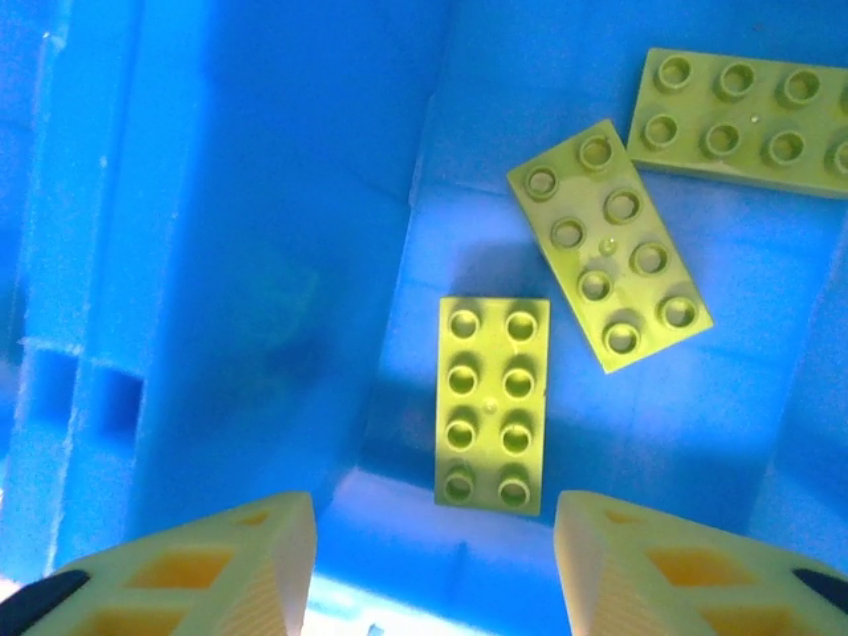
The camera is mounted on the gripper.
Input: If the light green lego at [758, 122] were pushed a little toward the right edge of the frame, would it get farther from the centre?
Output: yes
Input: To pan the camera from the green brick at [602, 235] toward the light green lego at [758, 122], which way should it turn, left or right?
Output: right
